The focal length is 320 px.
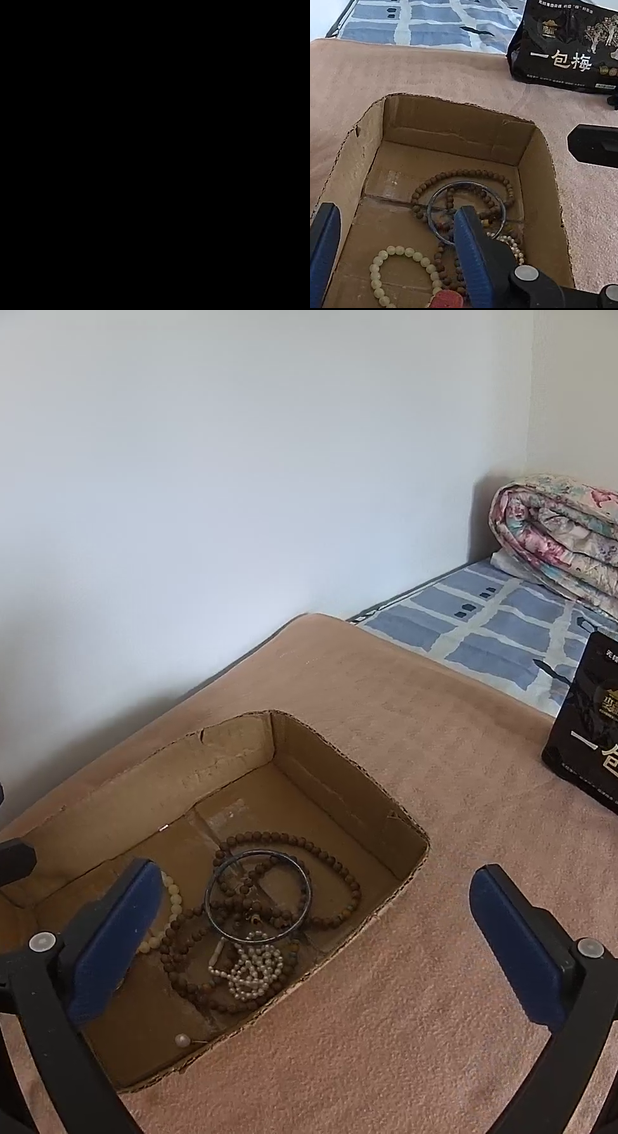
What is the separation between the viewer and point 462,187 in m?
0.305

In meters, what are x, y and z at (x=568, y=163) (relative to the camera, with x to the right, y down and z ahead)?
(0.131, 0.013, 0.378)

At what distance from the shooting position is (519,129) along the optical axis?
1.049 feet

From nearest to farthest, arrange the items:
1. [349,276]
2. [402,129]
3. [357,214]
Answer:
[349,276]
[357,214]
[402,129]

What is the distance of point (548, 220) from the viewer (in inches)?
9.93

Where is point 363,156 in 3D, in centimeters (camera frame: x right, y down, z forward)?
(-9.2, 0.2, 28.0)

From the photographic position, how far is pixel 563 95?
50.2 cm

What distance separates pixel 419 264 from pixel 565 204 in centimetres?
17.2

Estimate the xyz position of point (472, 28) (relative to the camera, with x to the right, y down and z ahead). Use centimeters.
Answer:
(2.7, -27.7, 67.0)

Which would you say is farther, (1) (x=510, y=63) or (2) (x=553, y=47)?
(1) (x=510, y=63)

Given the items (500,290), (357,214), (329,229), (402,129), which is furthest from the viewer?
(402,129)

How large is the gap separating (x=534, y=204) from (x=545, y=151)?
0.049 m

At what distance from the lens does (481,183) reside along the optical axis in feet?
1.041

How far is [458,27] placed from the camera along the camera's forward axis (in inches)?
26.18

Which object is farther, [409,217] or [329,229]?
[409,217]

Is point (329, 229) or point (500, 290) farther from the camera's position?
point (329, 229)

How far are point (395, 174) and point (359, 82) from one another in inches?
7.46

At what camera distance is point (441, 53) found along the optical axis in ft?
1.708

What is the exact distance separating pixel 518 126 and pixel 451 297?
7.38 inches

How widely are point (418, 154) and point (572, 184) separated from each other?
17.9 cm

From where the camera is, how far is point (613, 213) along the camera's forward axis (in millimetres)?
329

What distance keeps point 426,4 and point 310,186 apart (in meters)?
0.668

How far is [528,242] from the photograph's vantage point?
272mm
